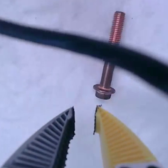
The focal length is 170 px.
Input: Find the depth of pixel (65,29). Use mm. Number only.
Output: 149
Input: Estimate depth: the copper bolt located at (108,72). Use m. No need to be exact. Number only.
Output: 0.16
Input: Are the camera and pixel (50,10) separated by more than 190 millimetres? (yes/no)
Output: No
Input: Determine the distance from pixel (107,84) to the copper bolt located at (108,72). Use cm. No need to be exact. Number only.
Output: 1
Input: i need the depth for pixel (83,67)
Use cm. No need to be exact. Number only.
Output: 16
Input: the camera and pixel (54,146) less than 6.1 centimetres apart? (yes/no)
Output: No
